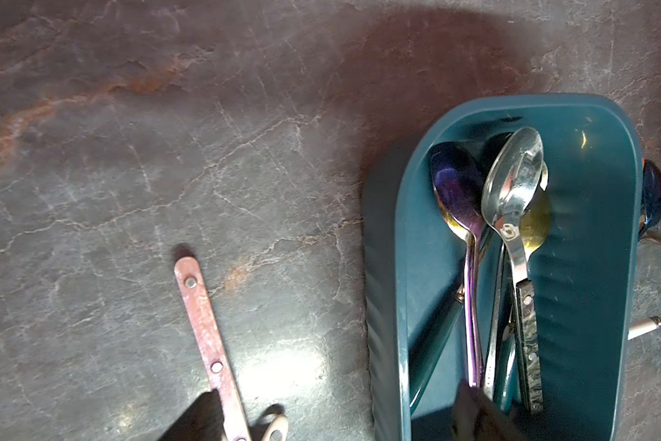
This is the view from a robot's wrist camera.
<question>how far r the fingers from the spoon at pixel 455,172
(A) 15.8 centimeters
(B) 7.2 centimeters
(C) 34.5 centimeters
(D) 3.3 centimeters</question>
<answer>A</answer>
